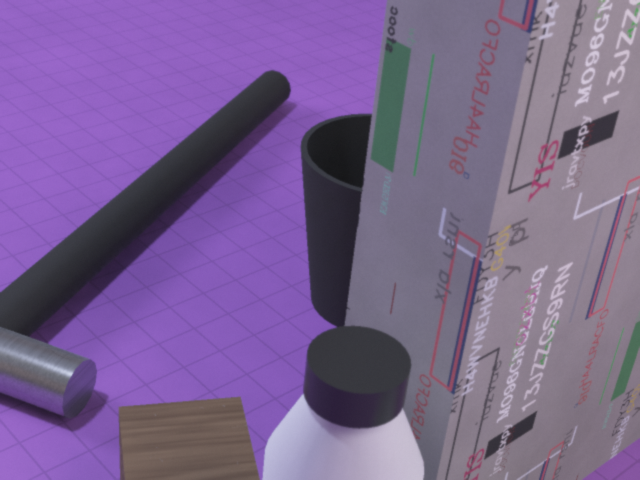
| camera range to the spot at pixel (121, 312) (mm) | 517 |
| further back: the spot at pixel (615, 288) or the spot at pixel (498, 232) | spot at pixel (615, 288) |
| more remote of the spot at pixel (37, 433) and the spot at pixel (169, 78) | spot at pixel (169, 78) |
